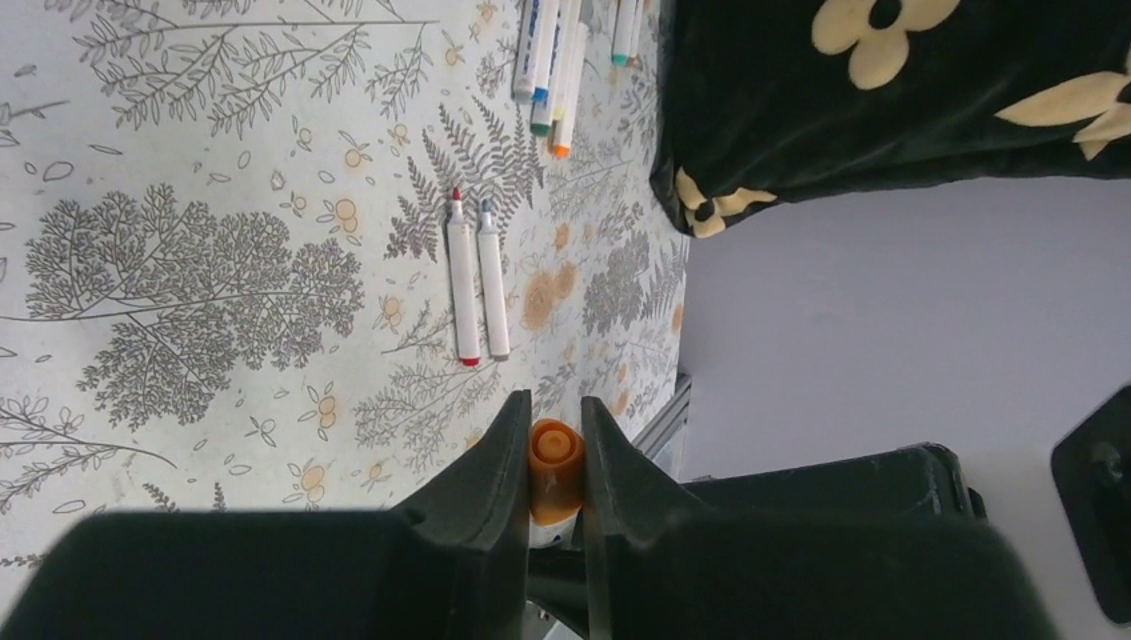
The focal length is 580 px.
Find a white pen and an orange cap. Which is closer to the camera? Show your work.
White pen: at (488, 232), depth: about 35.6 cm
Orange cap: at (555, 456), depth: about 11.5 cm
Compare the depths: 11.5 < 35.6
Closer to the camera: orange cap
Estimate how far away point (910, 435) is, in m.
0.761
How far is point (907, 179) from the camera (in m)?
0.565
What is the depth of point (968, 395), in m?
0.712
